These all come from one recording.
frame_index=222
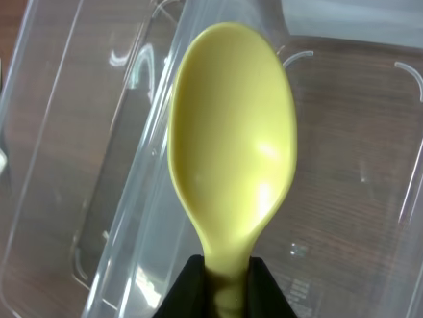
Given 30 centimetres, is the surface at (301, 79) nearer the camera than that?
Yes.
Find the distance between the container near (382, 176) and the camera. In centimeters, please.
19.9
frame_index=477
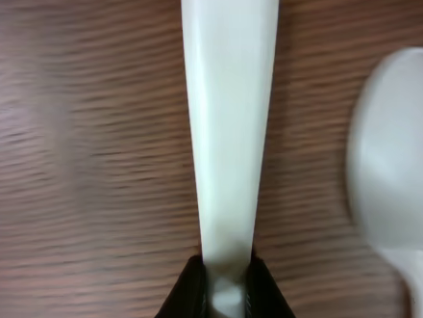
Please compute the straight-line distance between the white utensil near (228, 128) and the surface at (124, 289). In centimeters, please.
6.4
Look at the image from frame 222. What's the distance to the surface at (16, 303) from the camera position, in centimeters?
35.2
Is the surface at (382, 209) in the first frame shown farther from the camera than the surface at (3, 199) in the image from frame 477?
Yes.
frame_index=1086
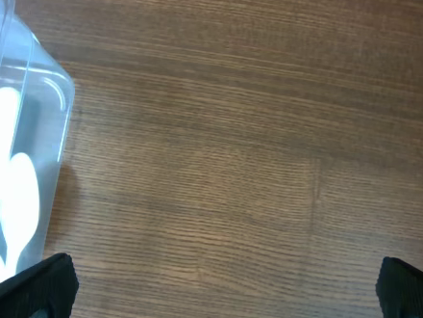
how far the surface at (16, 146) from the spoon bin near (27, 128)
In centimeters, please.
1.5
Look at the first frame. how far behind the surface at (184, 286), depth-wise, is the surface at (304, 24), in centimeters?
13.6
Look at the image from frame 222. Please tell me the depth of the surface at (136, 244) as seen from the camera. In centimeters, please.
28.5
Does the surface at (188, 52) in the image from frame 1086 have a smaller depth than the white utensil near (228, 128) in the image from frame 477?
No.
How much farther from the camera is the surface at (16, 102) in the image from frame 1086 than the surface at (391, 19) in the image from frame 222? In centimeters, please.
5.8
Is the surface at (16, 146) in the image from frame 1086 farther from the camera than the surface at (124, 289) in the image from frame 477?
Yes.
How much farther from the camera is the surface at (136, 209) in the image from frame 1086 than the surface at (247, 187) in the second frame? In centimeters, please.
14.1
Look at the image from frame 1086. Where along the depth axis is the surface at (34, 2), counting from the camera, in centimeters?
24.5
